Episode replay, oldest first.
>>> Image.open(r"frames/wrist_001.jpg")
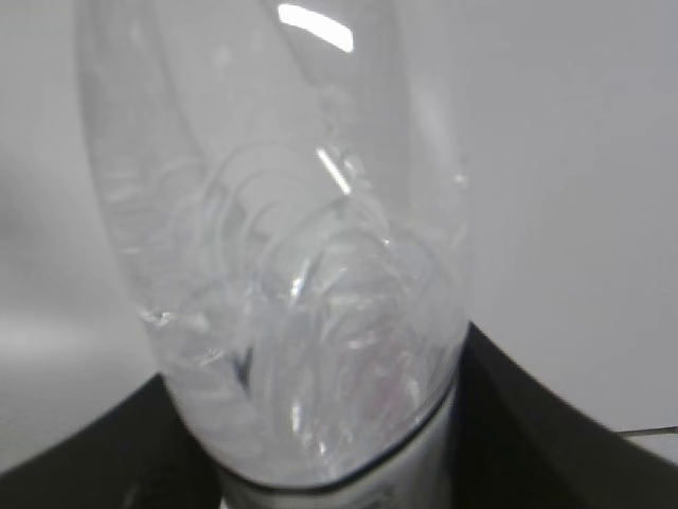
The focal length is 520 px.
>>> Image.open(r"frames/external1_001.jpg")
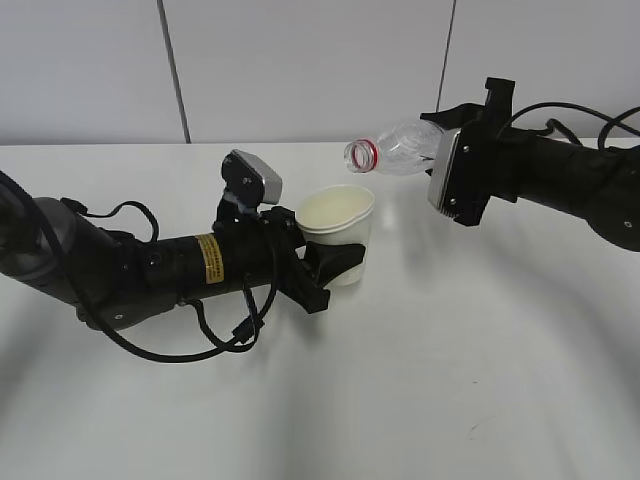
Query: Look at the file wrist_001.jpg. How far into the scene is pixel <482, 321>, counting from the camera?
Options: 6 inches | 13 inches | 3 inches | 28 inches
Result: 13 inches
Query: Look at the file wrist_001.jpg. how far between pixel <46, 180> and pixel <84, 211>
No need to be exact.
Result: 1 inch
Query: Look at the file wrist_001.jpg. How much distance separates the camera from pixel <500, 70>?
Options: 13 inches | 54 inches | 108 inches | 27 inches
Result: 13 inches
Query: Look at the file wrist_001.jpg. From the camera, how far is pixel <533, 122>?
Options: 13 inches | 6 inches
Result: 13 inches
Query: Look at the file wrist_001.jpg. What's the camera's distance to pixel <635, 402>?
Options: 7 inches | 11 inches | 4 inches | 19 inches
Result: 11 inches
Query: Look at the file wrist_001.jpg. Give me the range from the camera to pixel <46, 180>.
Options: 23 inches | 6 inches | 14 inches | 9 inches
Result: 9 inches
